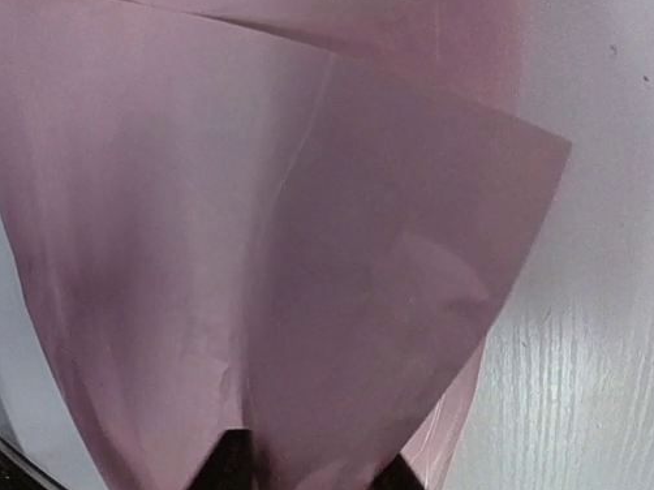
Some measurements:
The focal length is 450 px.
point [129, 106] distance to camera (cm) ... 17.8
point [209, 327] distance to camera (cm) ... 18.2
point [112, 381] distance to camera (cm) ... 22.9
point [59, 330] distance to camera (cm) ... 24.8
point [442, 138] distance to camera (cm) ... 12.9
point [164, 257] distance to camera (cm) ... 18.5
